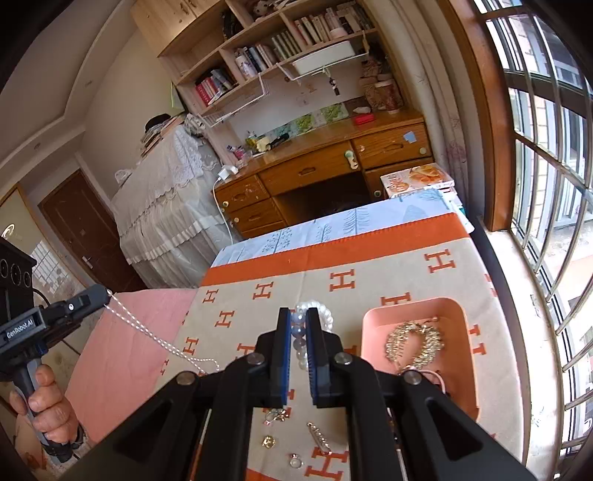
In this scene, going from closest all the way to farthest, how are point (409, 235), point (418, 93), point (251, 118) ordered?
point (409, 235) < point (418, 93) < point (251, 118)

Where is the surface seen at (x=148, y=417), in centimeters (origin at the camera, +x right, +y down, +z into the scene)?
(-4.4, 4.8, 4.3)

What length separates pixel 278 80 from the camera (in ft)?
3.745

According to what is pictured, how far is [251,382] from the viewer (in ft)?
0.223

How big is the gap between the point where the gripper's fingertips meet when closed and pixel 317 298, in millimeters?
269

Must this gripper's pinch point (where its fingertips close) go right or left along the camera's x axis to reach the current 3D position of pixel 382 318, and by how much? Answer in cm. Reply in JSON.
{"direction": "right", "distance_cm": 11.3}

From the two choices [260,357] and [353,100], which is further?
[353,100]

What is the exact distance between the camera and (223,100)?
1.094 m

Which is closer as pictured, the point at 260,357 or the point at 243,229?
the point at 260,357

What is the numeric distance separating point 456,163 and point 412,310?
866 mm

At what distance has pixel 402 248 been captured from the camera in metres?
0.377

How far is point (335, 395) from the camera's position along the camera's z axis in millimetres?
66

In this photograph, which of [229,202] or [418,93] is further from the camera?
[229,202]

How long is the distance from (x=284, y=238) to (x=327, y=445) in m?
0.479

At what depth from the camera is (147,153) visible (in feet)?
4.614

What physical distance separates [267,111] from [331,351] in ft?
5.279

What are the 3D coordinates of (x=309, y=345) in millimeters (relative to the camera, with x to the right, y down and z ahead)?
(5, 38, 91)

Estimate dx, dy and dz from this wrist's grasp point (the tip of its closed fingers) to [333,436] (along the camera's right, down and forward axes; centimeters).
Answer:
(4.3, 18.5, 7.9)

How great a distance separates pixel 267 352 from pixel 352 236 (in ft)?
1.346

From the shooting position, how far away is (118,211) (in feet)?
5.858

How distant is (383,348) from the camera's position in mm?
267

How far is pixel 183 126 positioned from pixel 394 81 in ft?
4.267

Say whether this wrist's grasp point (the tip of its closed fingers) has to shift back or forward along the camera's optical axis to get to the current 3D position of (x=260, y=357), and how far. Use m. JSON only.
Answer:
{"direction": "back", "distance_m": 0.051}

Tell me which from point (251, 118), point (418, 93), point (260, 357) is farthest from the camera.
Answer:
point (251, 118)

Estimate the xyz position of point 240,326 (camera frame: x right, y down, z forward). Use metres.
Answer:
(-0.112, 0.143, 0.425)

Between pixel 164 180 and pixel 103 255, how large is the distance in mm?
2243

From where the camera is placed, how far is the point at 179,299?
35.33 inches
